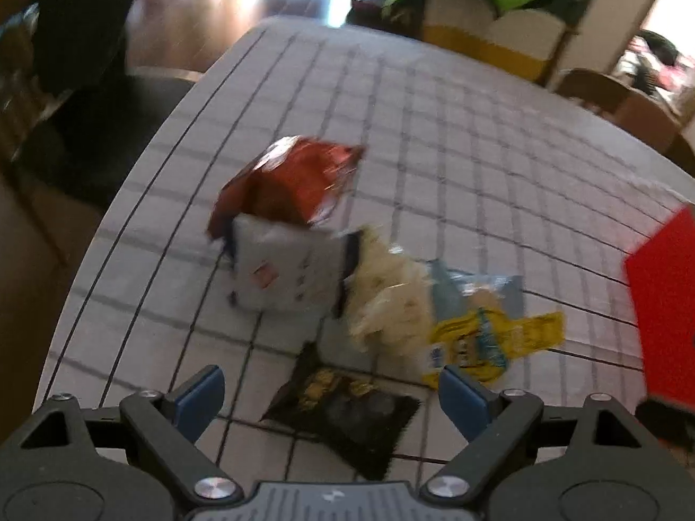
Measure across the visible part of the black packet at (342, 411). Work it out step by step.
Actual size ~ 4.1 cm
Edges: (324, 445), (361, 377)
Size in the image = sqrt((361 - 324)**2 + (445 - 377)**2) = 77 px
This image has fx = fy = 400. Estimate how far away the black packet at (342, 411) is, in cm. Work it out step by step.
Distance = focal length * actual size / size in the image = 400 * 4.1 / 77 = 21.3 cm
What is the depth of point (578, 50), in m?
1.592
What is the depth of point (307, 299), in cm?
23.8
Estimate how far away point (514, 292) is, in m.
0.284
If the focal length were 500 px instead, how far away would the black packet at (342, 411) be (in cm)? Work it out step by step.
Distance = focal length * actual size / size in the image = 500 * 4.1 / 77 = 26.6 cm
